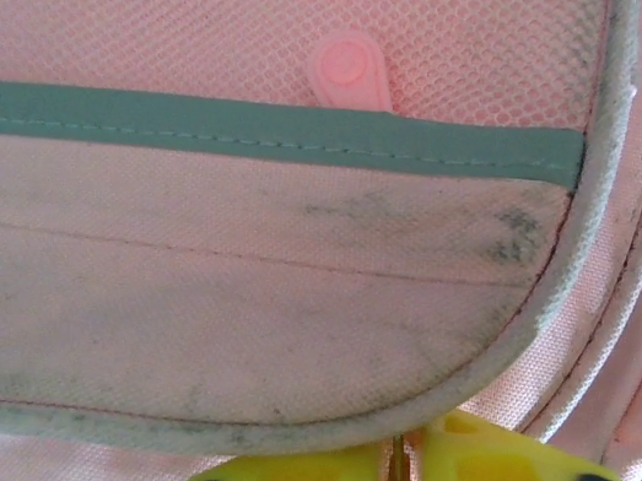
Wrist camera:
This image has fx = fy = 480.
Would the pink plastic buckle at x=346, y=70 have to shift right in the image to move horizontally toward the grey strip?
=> no
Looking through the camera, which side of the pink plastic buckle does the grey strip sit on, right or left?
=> left
